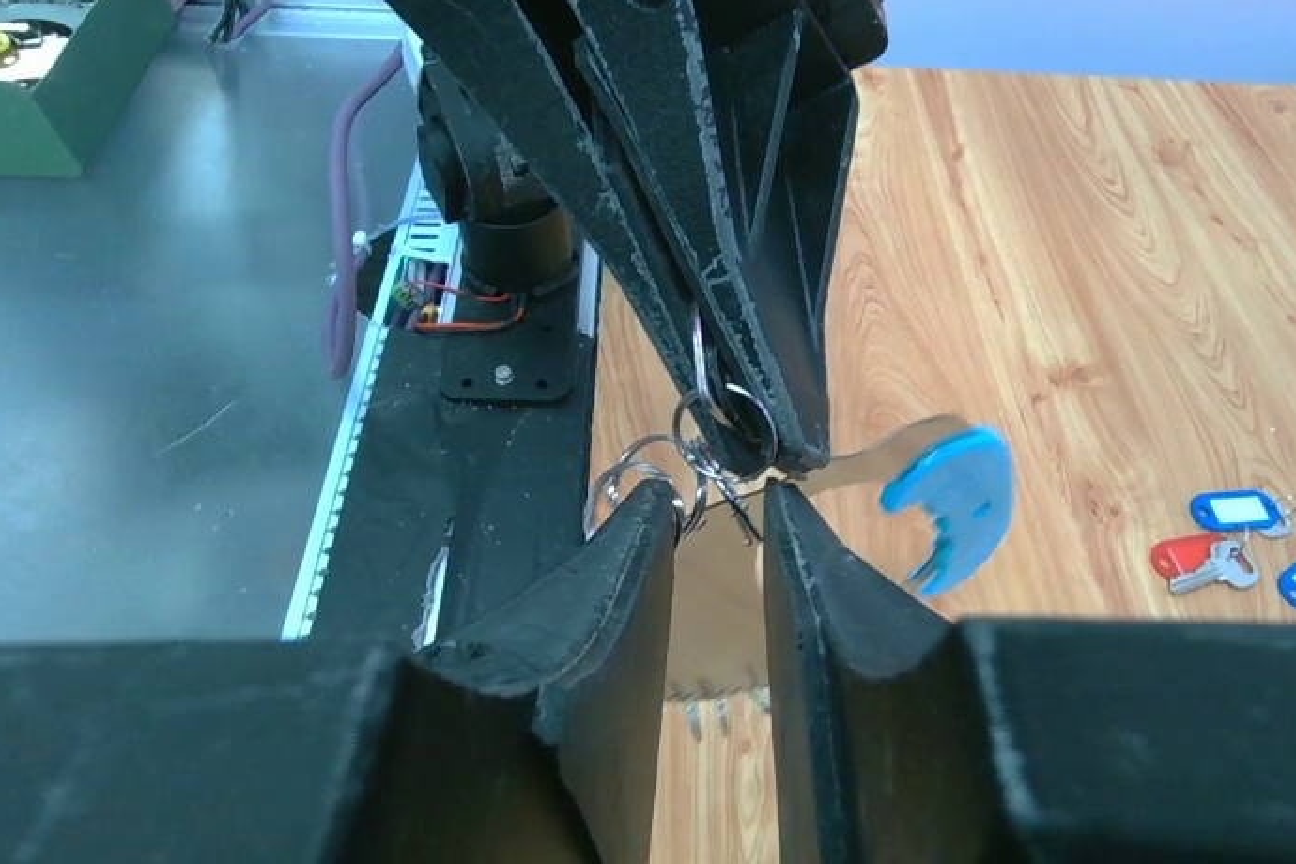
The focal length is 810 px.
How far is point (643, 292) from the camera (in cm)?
13.3
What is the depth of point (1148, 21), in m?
0.683
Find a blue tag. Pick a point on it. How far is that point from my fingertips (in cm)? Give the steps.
Where the fingertips would meet: pixel (686, 506), depth ≈ 14.9 cm
Blue tag: pixel (1227, 511), depth ≈ 42.9 cm
Ahead = object depth - fingertip depth = 42.9 - 14.9 = 28.0 cm
Right of the fingertips ≈ 27.9 cm
Down from the fingertips ≈ 3.7 cm
Straight-line distance = √(ahead² + right² + down²) = √(28.0² + 27.9² + 3.7²) = 39.7 cm
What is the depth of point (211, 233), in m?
0.497
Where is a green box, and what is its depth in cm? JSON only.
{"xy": [10, 130], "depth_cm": 48.4}
